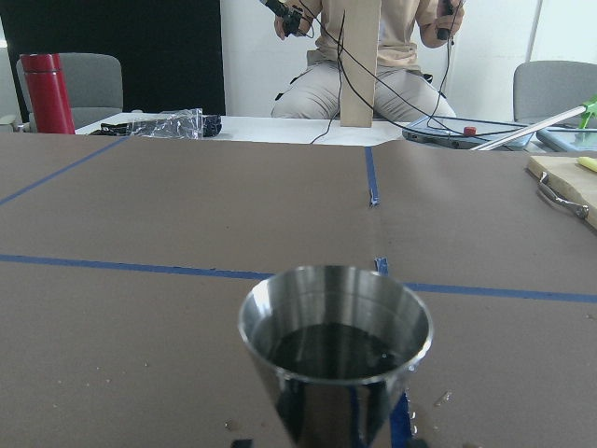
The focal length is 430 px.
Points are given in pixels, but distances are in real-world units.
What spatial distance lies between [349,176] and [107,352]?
375mm

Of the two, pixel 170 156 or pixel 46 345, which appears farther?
pixel 170 156

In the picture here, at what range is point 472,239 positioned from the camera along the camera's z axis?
401 mm

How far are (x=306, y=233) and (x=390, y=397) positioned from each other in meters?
0.304

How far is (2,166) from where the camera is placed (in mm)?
590

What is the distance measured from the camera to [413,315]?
0.120 meters

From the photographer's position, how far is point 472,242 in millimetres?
397

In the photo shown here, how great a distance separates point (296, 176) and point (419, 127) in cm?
69.9

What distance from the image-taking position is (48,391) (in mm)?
235

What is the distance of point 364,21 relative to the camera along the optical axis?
1160 mm

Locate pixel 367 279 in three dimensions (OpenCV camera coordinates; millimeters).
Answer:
(20, 16, 129)

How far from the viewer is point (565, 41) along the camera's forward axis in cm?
230.2

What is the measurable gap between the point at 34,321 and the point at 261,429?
179 mm

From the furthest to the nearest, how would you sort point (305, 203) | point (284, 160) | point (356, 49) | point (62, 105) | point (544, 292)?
point (356, 49), point (62, 105), point (284, 160), point (305, 203), point (544, 292)

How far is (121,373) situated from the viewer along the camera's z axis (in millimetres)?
248

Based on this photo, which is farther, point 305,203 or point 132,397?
point 305,203

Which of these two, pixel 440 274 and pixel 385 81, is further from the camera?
pixel 385 81

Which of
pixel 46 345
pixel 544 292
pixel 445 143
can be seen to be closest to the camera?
pixel 46 345

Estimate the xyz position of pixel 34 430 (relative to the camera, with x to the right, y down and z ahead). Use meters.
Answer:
(-0.130, 0.101, 0.212)

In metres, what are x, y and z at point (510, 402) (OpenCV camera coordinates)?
(0.112, 0.094, 0.230)

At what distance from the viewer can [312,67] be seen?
1581 mm

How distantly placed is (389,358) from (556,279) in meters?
0.278

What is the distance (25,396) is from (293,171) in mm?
408
